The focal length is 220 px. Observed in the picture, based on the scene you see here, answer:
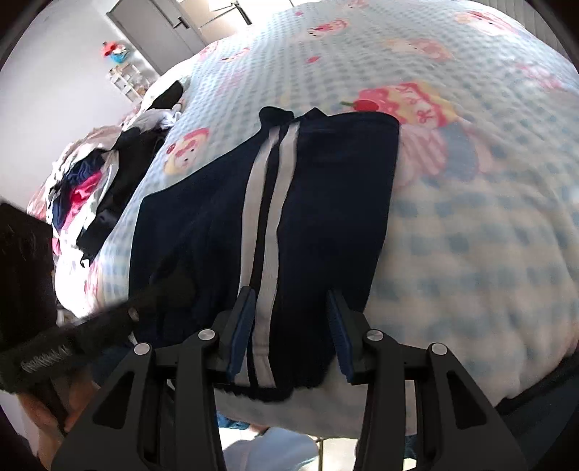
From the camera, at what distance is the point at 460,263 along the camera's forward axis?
11.0 cm

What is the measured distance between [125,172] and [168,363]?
0.492 metres

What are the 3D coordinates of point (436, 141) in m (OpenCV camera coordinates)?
(0.140, -0.089, 0.161)

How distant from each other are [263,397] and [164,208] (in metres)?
0.249

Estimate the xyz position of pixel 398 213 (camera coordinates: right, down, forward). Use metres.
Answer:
(0.080, -0.017, 0.147)

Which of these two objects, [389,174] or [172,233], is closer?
[389,174]

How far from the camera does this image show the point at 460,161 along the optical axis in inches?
5.41

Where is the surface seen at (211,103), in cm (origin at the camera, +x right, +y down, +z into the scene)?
(-18.2, -31.9, 44.1)

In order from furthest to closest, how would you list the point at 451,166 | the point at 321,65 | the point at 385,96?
the point at 321,65, the point at 385,96, the point at 451,166

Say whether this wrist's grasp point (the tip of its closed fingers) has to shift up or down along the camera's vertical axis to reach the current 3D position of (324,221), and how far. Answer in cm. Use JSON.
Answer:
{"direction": "up", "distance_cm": 4.7}

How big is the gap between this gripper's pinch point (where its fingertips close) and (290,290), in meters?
0.012

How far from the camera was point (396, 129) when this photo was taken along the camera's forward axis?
0.171 metres

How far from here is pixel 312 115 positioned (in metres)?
0.222

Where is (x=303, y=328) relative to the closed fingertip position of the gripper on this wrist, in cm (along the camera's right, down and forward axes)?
(0.9, 2.3, 0.5)

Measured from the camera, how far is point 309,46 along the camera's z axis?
0.420 meters

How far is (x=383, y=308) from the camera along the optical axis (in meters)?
0.127

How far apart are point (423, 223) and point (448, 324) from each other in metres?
0.071

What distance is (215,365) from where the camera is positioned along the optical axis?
66mm

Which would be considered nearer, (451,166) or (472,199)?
(472,199)

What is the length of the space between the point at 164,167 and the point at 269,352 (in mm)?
387

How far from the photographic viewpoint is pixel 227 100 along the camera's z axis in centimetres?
40.5

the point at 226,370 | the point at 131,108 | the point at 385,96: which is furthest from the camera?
the point at 131,108

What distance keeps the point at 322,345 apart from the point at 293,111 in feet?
0.946

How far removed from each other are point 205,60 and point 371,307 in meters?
1.135

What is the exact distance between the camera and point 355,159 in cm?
16.6

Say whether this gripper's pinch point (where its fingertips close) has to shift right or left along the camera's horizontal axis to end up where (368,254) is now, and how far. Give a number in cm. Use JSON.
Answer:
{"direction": "right", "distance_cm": 5.2}
